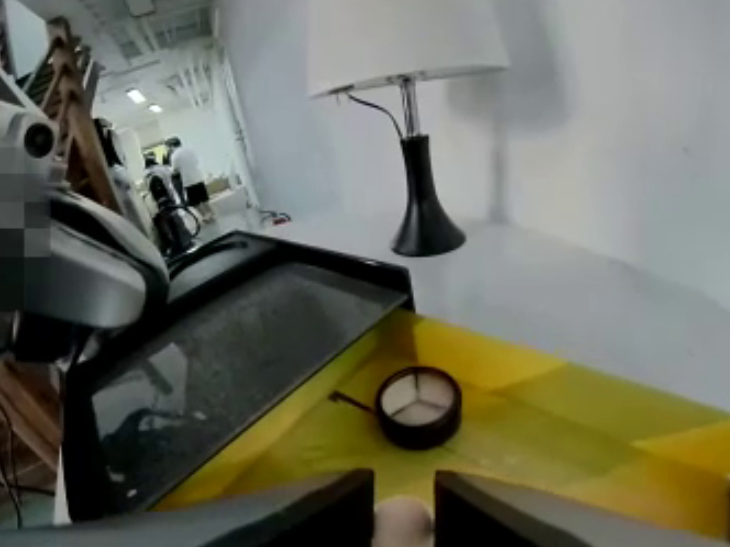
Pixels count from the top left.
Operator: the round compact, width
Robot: 1.9 in
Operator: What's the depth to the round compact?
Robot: 7.2 in
